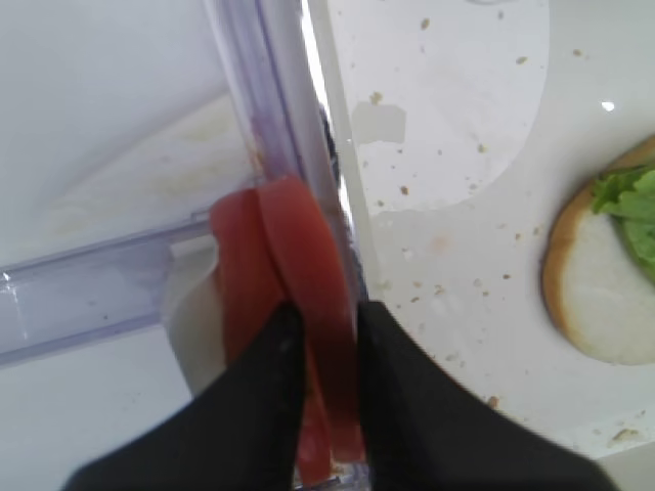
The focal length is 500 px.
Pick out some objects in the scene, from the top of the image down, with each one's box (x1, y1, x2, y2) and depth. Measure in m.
- clear plastic container: [0, 0, 360, 364]; 0.150 m
- white cutting board: [328, 0, 655, 458]; 0.163 m
- bread slice: [541, 136, 655, 365]; 0.180 m
- green lettuce: [592, 163, 655, 282]; 0.154 m

